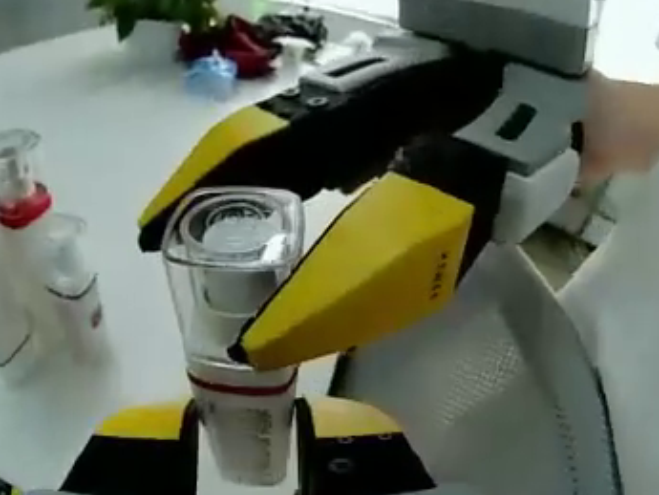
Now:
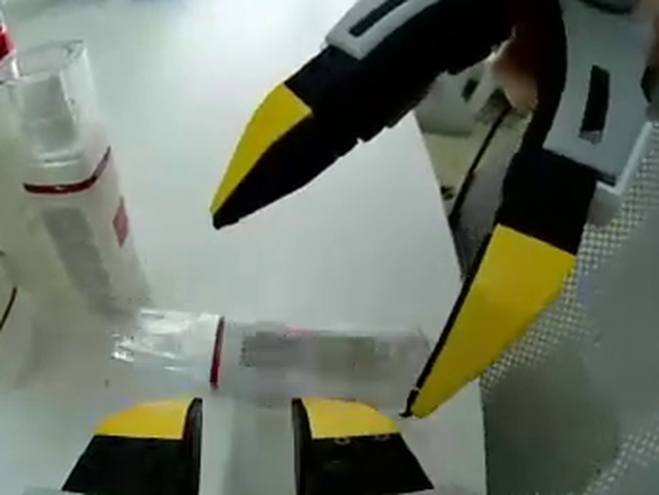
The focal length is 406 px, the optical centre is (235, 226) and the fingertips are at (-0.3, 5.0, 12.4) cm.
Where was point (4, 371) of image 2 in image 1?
[10, 376]
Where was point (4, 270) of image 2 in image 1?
[27, 321]
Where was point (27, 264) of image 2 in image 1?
[40, 320]
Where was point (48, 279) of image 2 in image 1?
[52, 331]
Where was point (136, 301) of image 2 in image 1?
[103, 358]
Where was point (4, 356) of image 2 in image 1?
[14, 368]
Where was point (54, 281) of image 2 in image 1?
[55, 333]
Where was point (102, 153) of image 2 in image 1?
[89, 280]
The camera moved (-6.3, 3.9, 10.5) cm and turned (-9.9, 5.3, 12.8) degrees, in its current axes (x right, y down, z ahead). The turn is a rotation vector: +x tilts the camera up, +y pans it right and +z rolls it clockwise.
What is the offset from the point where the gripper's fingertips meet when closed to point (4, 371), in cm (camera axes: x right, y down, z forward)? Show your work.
In image 1: (10, 376)
Lens distortion: too large to triangulate
Estimated depth ≈ 14.5 cm
Right of the camera ≈ -9.9 cm
Down from the camera ≈ 6.2 cm
Offset = (right, down, depth) − fingertips = (-9.9, 6.2, 14.5) − (-0.3, 5.0, 12.4) = (-9.6, 1.2, 2.1) cm
Is that point where the fingertips would close? no
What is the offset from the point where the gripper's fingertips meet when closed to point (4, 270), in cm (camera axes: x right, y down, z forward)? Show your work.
In image 1: (27, 321)
Lens distortion: too large to triangulate
Estimated depth ≈ 14.3 cm
Right of the camera ≈ -9.2 cm
Down from the camera ≈ 1.8 cm
Offset = (right, down, depth) − fingertips = (-9.2, 1.8, 14.3) − (-0.3, 5.0, 12.4) = (-8.9, -3.2, 1.9) cm
Is that point where the fingertips would close? no
